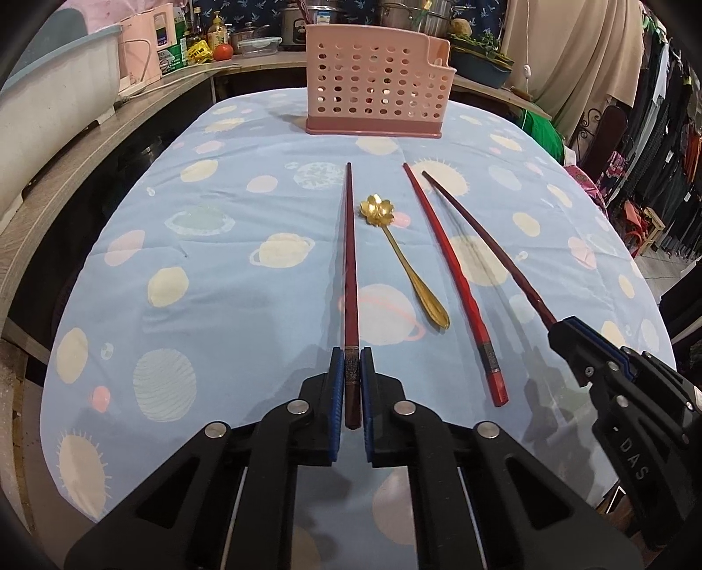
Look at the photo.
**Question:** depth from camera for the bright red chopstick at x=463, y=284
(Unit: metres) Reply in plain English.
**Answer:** It's roughly 0.174 m from the lens.

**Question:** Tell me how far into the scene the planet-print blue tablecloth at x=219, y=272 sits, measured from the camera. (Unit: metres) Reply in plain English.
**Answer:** About 0.170 m.

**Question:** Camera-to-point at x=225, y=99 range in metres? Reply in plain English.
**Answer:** 0.658 m.

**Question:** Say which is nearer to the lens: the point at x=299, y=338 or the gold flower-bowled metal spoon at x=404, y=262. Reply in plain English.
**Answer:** The point at x=299, y=338 is in front.

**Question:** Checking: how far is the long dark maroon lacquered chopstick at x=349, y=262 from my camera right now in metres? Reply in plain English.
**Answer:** Approximately 0.176 m.

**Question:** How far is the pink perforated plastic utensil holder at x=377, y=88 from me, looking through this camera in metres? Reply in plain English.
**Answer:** It's about 0.257 m away.

